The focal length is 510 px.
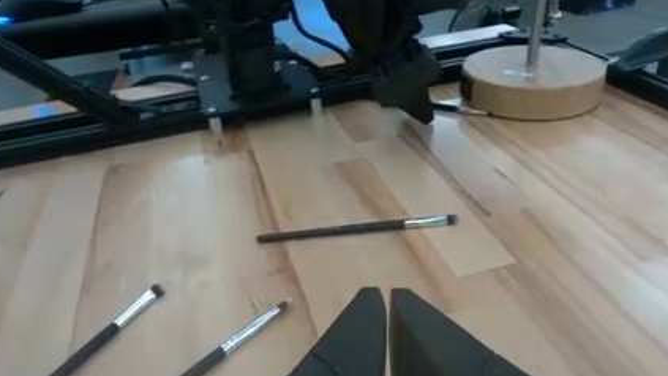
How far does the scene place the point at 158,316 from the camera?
30.4 cm

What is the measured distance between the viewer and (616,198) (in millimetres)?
370

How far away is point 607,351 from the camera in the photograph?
0.834ft

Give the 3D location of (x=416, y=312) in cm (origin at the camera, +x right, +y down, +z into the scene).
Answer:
(1.5, 2.2, 9.0)

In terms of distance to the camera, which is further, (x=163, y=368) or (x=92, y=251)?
(x=92, y=251)

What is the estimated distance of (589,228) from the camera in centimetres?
34.3

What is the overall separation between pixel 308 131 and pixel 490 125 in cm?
17.4

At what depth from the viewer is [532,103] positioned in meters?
0.48

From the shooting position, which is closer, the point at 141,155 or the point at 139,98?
the point at 141,155

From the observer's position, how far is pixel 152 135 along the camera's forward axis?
528mm

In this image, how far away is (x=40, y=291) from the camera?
1.096 feet

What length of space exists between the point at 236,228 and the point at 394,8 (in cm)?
22.6

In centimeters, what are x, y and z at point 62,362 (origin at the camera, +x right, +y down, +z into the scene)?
(-15.1, 9.7, 27.9)

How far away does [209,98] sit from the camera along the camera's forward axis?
0.55m

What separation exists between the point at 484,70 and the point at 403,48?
0.425 ft

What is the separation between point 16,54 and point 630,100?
1.905 feet

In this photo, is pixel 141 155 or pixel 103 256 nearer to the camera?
pixel 103 256

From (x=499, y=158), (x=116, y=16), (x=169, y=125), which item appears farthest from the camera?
(x=116, y=16)

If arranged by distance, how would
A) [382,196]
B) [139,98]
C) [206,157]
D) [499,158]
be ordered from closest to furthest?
[382,196]
[499,158]
[206,157]
[139,98]

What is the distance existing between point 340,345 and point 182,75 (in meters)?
0.64

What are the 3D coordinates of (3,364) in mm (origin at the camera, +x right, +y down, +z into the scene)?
(-185, 99, 282)

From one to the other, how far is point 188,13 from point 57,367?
24.50 inches

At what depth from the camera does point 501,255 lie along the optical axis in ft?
1.07
